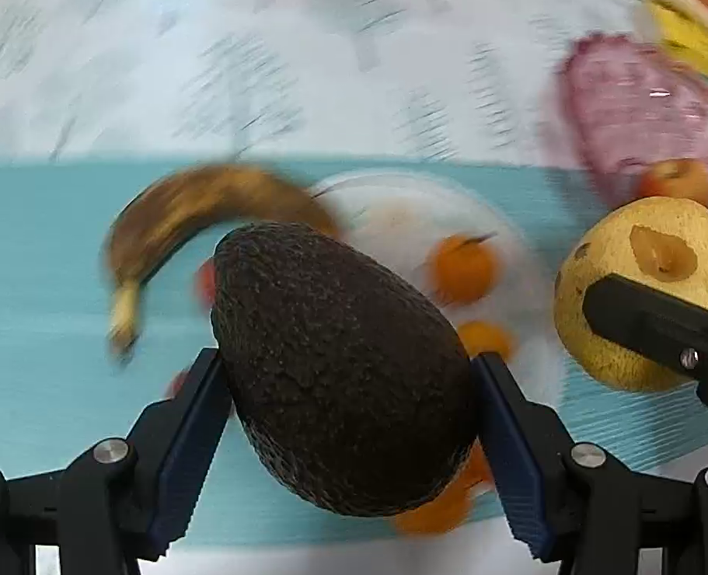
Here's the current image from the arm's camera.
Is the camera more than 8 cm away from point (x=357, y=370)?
Yep
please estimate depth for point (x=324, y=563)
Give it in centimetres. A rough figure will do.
21 cm from the camera.
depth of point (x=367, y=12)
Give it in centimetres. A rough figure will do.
I'd say 37 cm.
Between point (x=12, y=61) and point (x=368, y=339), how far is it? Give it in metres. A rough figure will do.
I get 0.40 m.
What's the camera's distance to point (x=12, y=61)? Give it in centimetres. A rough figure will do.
Point (x=12, y=61) sits about 29 cm away.
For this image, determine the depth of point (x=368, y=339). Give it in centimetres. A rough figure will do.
10 cm.
